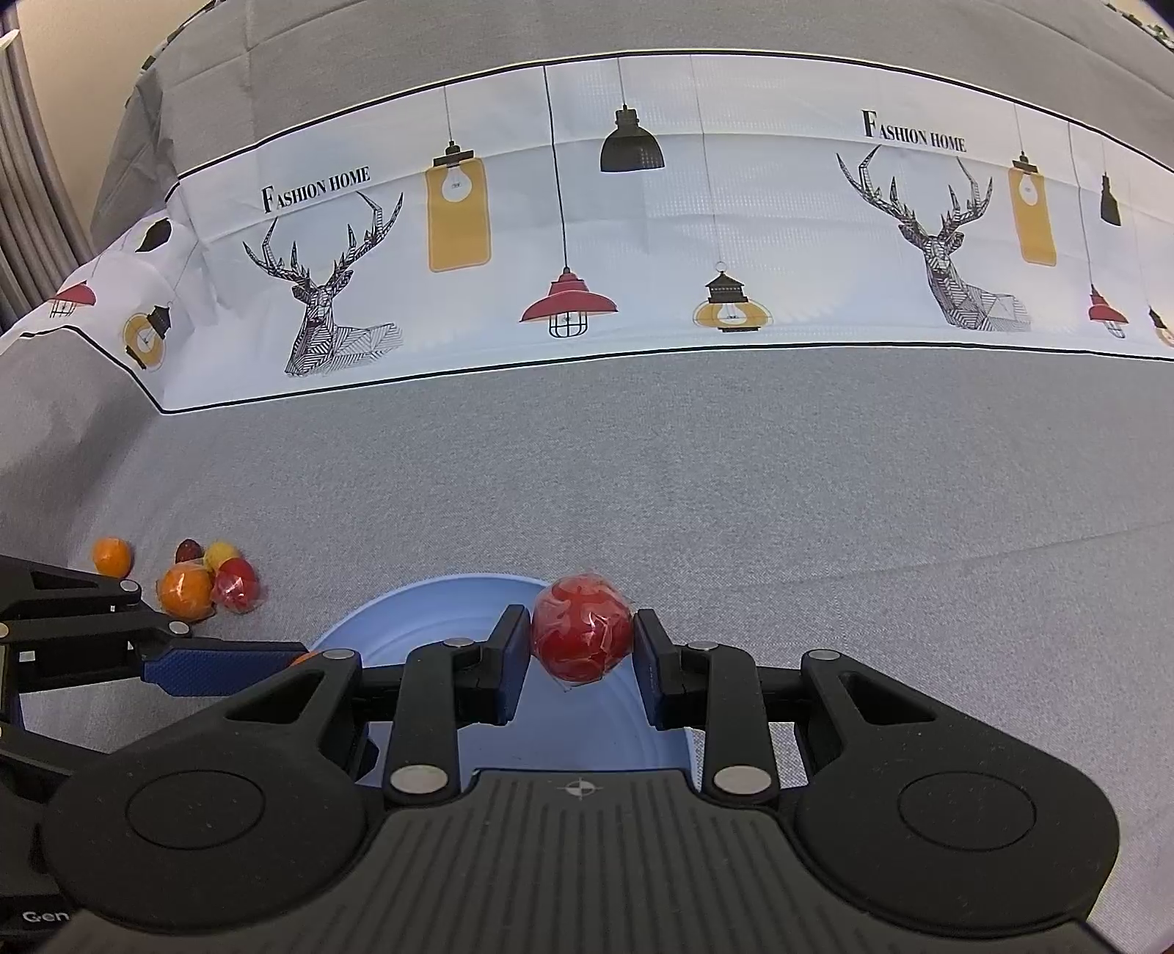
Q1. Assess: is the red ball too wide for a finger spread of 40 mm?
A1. nope

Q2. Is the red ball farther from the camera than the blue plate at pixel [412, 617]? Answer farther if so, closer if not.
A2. closer

